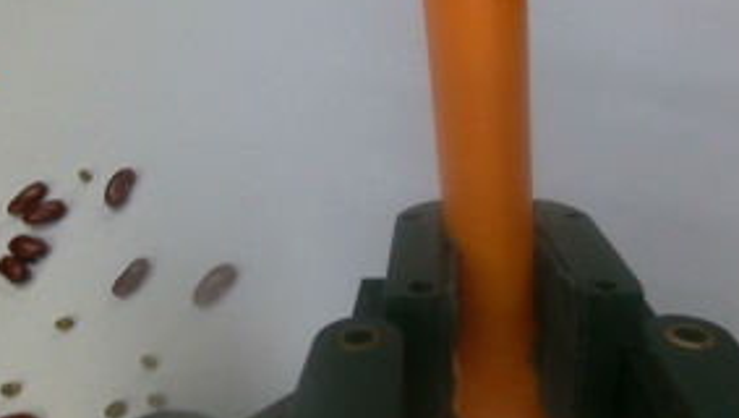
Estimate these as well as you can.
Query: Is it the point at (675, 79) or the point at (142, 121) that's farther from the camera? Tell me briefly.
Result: Looks like the point at (142, 121).
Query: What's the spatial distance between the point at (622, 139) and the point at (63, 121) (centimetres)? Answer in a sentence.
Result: The distance is about 23.1cm.
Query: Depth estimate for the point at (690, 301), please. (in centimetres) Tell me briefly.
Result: Approximately 15.4cm.
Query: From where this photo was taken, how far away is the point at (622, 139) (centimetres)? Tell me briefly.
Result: 18.7cm.
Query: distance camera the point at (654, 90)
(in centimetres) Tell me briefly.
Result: 19.4cm, roughly.
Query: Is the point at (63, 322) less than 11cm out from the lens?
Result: no
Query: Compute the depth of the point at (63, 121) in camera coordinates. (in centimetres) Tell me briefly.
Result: Roughly 26.2cm.
